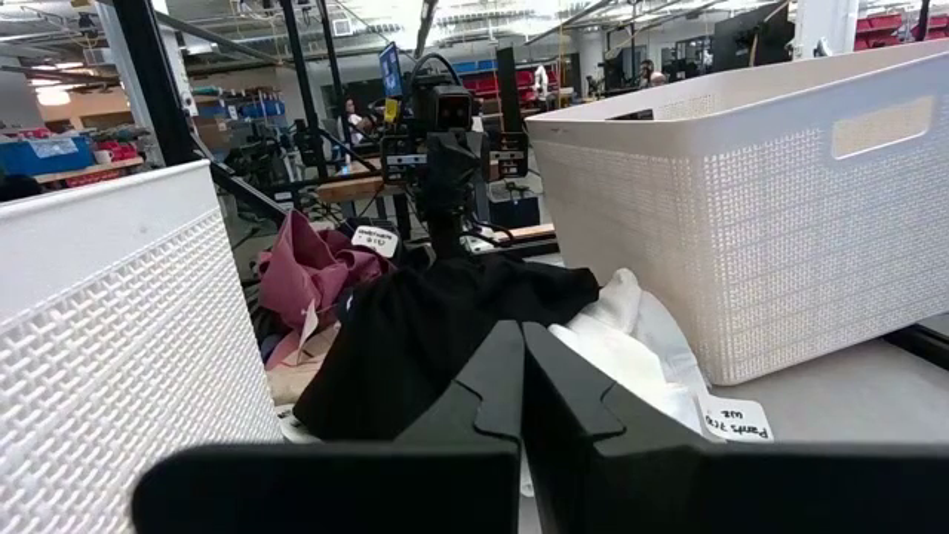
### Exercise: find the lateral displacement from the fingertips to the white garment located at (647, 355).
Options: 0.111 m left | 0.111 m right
0.111 m right

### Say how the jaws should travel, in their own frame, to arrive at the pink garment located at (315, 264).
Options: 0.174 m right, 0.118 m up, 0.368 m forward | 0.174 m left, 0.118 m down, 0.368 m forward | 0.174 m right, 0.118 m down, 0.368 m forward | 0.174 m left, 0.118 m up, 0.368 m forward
0.174 m left, 0.118 m down, 0.368 m forward

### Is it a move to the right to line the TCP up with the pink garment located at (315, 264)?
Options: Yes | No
No

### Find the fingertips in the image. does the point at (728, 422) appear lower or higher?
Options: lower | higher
lower

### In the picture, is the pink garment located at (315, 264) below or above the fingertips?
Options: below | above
above

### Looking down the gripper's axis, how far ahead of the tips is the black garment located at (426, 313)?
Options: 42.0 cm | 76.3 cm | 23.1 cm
23.1 cm

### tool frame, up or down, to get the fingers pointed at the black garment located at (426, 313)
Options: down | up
down

